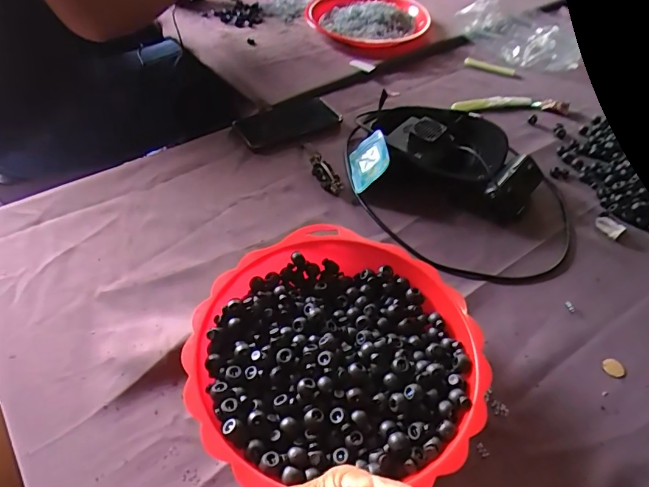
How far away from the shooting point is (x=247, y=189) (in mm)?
602

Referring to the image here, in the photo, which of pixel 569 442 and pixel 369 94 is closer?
pixel 569 442

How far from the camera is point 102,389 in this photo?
1.338ft

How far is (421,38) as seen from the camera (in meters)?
0.871

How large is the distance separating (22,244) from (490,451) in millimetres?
556

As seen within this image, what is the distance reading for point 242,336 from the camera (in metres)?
0.387

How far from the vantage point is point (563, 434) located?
40.2 centimetres

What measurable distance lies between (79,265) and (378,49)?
658 millimetres

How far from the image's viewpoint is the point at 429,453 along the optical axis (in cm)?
32.8

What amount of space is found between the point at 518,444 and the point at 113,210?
52.5 centimetres

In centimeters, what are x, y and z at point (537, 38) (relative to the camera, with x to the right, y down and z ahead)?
(43.3, -41.8, 89.6)

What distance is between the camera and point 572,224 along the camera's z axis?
1.891 ft

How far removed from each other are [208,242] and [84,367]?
19.0 cm

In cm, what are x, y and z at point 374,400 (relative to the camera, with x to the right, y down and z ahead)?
(4.0, 12.7, 35.6)

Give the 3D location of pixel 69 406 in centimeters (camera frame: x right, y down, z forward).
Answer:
(-23.1, 14.7, 39.7)

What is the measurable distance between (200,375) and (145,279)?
0.182 metres

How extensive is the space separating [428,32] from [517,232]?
1.685ft

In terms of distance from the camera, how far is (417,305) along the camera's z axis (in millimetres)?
433

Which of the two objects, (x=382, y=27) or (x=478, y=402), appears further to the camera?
(x=382, y=27)

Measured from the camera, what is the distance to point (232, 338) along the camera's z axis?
0.384m

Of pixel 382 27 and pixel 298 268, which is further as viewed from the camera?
pixel 382 27

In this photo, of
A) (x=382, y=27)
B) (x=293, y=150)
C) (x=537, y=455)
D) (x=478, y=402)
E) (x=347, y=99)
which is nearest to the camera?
(x=478, y=402)

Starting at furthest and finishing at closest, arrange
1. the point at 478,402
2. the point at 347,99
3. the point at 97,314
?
1. the point at 347,99
2. the point at 97,314
3. the point at 478,402
